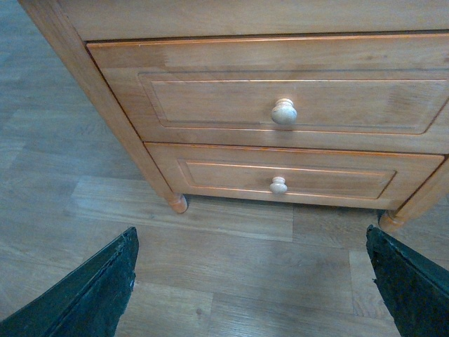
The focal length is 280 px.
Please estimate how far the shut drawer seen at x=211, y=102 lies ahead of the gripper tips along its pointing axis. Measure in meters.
0.22 meters
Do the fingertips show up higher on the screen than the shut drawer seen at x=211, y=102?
no
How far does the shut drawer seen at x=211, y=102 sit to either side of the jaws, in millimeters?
left: 23 millimeters
